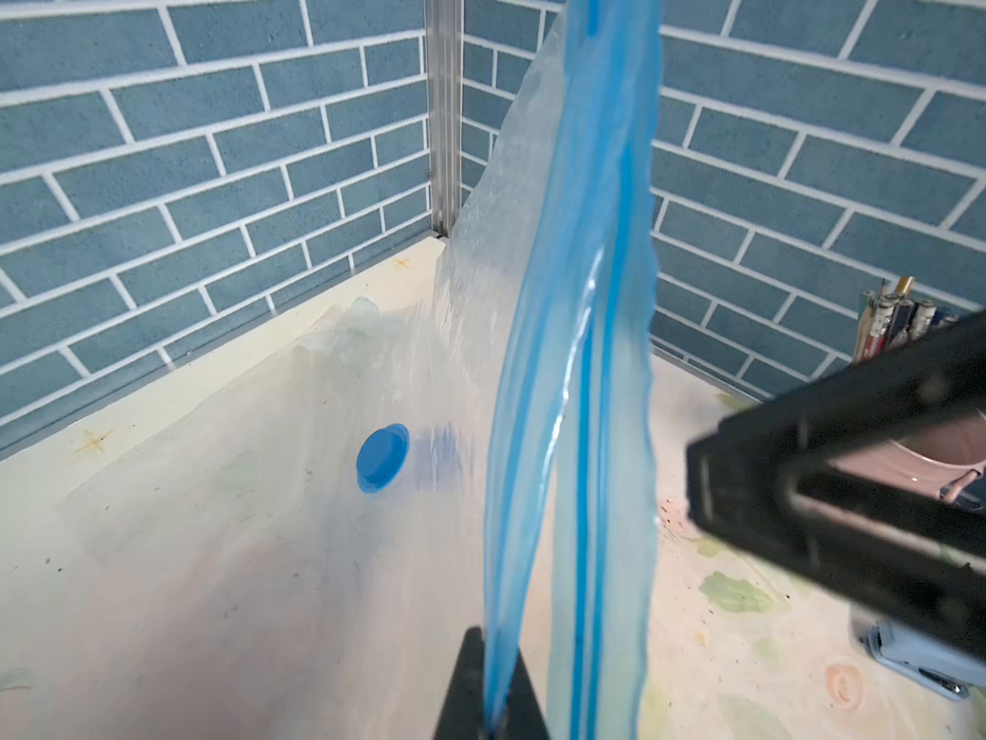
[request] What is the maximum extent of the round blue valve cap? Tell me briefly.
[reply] That's around 2.6 inches.
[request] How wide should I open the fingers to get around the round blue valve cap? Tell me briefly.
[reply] Looks like 1.6 inches.
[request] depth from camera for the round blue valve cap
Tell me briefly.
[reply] 14.4 inches or so.
